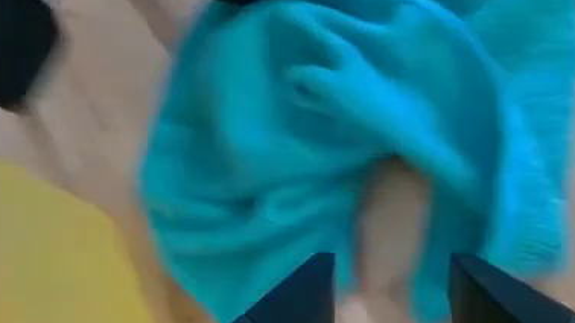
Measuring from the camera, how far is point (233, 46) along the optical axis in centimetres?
20.5

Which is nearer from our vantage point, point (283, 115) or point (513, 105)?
point (513, 105)

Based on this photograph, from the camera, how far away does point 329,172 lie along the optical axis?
19.0 cm

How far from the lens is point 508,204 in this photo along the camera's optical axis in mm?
140

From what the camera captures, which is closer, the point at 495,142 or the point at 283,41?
the point at 495,142

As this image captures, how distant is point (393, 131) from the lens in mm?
167

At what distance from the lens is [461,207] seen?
16.6 centimetres

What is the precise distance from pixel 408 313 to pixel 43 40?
160 millimetres

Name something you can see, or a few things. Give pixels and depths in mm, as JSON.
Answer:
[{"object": "teal folds", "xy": [343, 127], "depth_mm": 182}]

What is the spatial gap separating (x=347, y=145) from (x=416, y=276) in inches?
2.15

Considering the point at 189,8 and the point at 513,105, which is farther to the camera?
the point at 189,8

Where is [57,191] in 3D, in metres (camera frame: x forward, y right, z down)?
(0.296, -0.129, 0.017)

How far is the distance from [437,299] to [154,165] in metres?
0.14

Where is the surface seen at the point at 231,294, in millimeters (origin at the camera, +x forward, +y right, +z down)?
(210, -23, 56)

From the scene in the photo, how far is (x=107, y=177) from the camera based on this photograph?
279mm

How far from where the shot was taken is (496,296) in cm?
7.6

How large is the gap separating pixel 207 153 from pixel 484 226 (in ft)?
0.40

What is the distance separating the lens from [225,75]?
0.21 m
